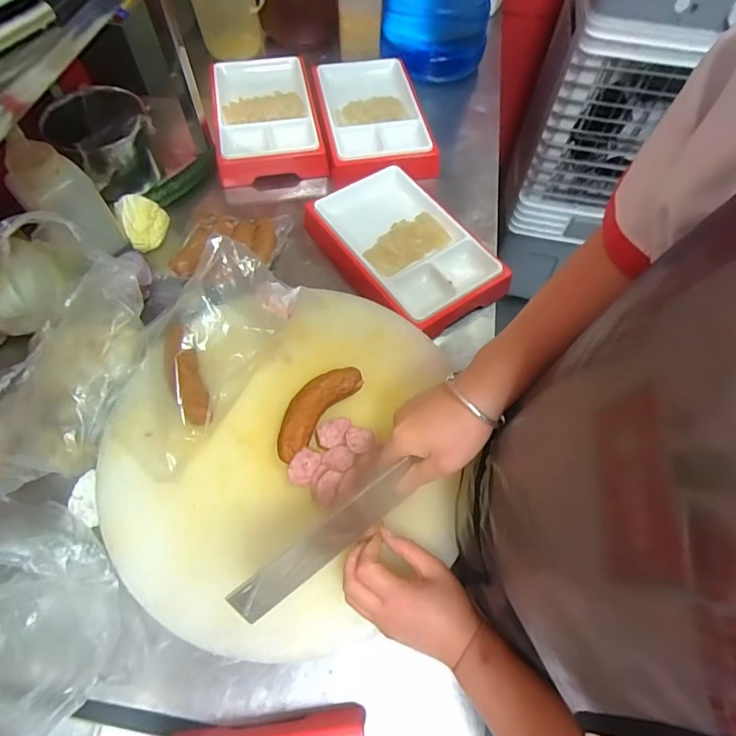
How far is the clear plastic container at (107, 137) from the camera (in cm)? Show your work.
Edge pixels: (66, 94), (155, 183)
True span ≈ 20.2 cm
Span in pixels = √((155 - 66)² + (183 - 94)²) = 126 px
Focal length ≈ 450 px
Depth = focal length · true span / span in pixels = 450 · 20.2 / 126 = 72.1 cm
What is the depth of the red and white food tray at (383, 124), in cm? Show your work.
Edge pixels: (392, 58), (416, 181)
True span ≈ 22.1 cm
Span in pixels = √((416 - 392)² + (181 - 58)²) = 125 px
Depth = focal length · true span / span in pixels = 450 · 22.1 / 125 = 79.6 cm
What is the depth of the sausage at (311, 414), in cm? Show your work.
Edge pixels: (358, 370), (279, 457)
True span ≈ 13.6 cm
Span in pixels = √((358 - 279)² + (457 - 370)²) = 118 px
Depth = focal length · true span / span in pixels = 450 · 13.6 / 118 = 51.9 cm
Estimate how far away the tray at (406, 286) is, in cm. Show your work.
Edge pixels: (336, 190), (467, 313)
True span ≈ 28.6 cm
Span in pixels = √((467 - 336)² + (313 - 190)²) = 180 px
Depth = focal length · true span / span in pixels = 450 · 28.6 / 180 = 71.5 cm
